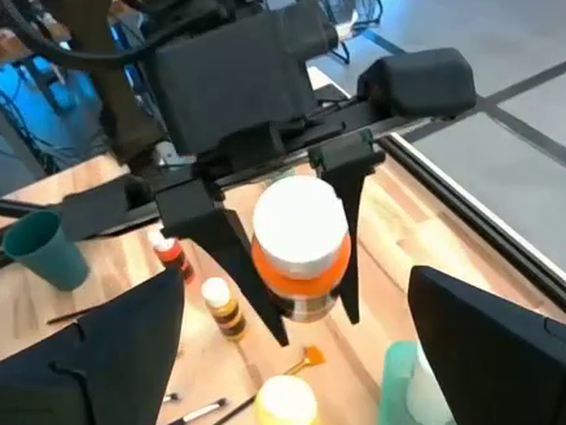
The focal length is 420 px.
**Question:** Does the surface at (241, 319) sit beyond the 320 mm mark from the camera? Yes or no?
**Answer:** Yes

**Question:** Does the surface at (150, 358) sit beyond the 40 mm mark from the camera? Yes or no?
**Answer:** Yes

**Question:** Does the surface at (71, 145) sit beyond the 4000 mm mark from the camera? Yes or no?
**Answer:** No

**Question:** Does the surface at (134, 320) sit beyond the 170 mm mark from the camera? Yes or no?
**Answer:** No

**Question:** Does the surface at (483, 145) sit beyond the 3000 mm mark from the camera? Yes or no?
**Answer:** No

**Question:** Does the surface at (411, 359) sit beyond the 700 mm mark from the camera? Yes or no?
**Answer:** No

